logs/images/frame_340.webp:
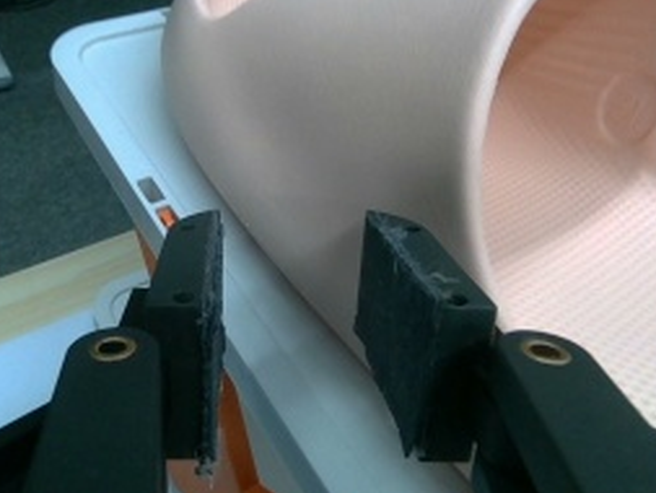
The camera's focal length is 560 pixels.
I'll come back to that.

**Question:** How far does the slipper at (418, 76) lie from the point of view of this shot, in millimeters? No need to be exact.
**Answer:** 107

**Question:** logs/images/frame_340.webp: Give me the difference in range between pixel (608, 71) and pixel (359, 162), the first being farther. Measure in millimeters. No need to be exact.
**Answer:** 50

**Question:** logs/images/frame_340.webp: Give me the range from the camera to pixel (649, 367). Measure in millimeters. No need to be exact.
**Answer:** 119

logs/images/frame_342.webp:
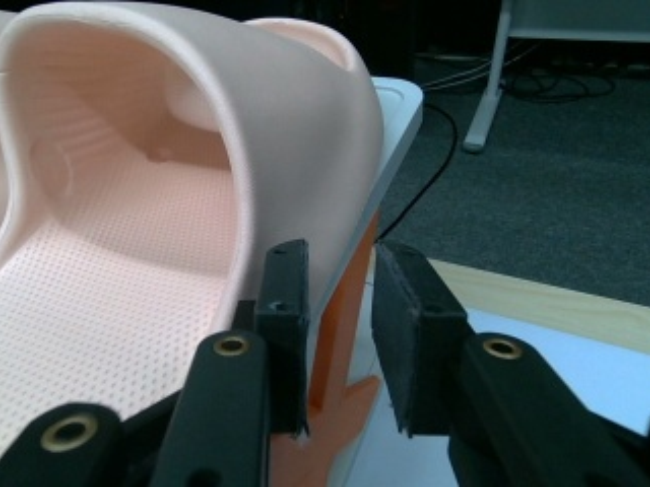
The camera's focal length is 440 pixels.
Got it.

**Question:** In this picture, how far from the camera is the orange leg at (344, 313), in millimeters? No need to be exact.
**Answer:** 175

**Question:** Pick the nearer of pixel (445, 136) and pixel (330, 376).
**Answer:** pixel (330, 376)

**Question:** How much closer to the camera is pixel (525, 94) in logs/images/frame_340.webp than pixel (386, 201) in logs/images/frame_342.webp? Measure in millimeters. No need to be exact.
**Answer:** 1303

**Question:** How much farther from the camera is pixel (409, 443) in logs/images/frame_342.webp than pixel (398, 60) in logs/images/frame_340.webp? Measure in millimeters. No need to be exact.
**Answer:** 164

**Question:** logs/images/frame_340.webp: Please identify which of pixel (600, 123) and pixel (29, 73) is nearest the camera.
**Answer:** pixel (600, 123)

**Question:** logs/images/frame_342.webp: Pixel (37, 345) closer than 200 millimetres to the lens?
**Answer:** yes

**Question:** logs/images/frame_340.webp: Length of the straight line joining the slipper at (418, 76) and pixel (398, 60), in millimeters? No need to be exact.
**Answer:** 6

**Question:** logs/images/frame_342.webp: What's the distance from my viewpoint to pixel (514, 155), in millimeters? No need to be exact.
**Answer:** 1565

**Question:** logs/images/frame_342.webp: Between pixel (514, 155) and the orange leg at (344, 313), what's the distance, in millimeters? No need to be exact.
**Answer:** 1568

